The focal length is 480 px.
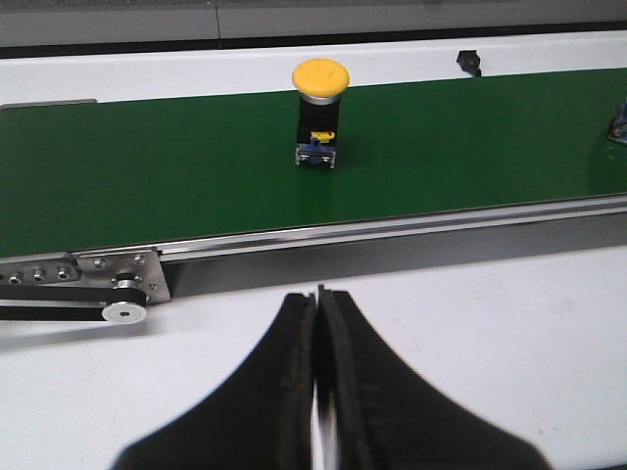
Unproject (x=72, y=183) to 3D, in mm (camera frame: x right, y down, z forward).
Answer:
(-171, -21, 342)

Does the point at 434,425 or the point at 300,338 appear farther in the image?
the point at 300,338

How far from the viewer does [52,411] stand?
31.0 cm

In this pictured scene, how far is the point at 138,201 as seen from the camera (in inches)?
13.16

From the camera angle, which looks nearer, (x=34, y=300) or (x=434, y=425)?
(x=434, y=425)

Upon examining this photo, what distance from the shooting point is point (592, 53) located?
1.990 feet

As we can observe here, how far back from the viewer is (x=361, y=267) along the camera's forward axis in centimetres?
39.2

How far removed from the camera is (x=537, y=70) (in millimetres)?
578

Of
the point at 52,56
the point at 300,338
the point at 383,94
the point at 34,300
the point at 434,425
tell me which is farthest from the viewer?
the point at 52,56

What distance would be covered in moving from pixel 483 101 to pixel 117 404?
0.369 meters

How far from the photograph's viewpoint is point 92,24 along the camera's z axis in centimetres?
53.9

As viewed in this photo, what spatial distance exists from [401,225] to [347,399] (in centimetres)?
27.2

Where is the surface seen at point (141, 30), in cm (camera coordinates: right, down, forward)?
(-19.7, -20.8, 55.2)

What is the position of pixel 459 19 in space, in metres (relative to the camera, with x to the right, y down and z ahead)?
(0.181, -0.242, 0.602)

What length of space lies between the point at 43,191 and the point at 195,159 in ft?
0.345

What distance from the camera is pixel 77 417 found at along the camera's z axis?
1.014ft

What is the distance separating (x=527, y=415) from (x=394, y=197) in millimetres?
170

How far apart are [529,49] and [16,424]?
0.644 m

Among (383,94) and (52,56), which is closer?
(383,94)

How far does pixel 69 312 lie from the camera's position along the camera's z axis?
0.315m

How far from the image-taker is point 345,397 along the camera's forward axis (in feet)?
0.245

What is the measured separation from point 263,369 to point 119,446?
273 millimetres

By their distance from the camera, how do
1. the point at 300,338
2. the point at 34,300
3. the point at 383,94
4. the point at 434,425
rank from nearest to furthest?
the point at 434,425 → the point at 300,338 → the point at 34,300 → the point at 383,94
